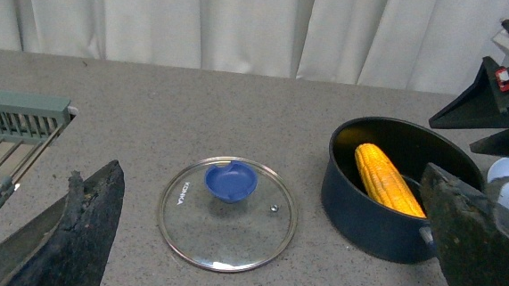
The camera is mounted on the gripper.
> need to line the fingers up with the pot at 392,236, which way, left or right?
It's right for the pot at 392,236.
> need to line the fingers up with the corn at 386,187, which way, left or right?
It's right for the corn at 386,187.
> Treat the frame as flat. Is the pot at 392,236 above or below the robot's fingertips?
In the frame, the pot at 392,236 is below the robot's fingertips.
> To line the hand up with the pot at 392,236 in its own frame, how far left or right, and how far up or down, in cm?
The in-plane displacement from the gripper axis to the pot at 392,236 amounts to 15.3 centimetres to the right and 23.2 centimetres down.
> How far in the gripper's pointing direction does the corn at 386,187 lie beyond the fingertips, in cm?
22.9 centimetres along the approach axis.
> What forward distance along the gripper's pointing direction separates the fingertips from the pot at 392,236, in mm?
173 millimetres.
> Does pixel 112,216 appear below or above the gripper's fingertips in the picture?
In the picture, pixel 112,216 is below the gripper's fingertips.
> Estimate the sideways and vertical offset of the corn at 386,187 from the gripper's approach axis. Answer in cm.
Move 16.3 centimetres to the right and 21.5 centimetres down.
